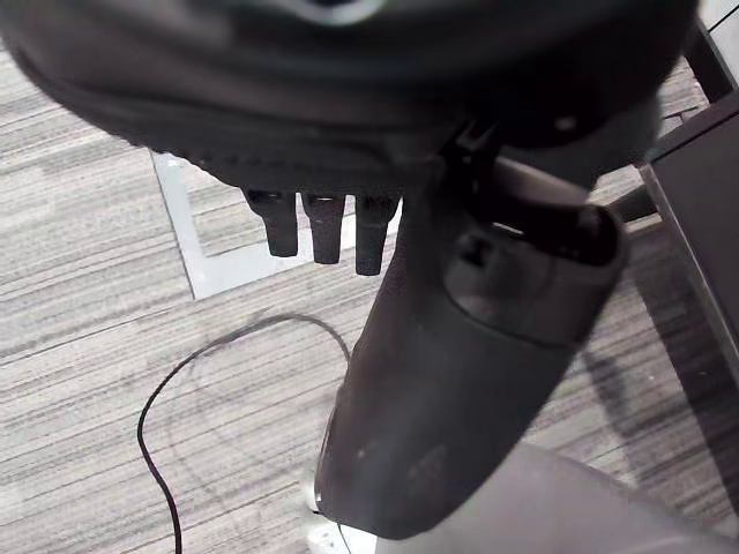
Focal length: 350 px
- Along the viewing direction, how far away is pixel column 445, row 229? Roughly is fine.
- Depth: 61 mm.
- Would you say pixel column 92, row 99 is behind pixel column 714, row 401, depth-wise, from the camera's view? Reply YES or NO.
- NO
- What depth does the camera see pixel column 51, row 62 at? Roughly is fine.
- Depth: 51 mm.
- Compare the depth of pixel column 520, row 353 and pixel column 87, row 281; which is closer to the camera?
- Looks like pixel column 520, row 353.
